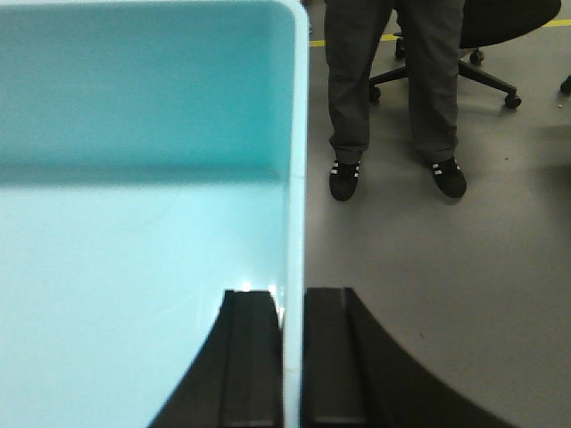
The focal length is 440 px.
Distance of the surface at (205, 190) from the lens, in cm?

25.0 centimetres

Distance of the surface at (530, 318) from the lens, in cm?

122.5 centimetres

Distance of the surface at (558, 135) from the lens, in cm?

169.8 centimetres

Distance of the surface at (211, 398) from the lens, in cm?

7.5 centimetres

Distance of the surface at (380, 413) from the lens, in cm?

7.0 centimetres

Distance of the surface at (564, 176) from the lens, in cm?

156.3 centimetres

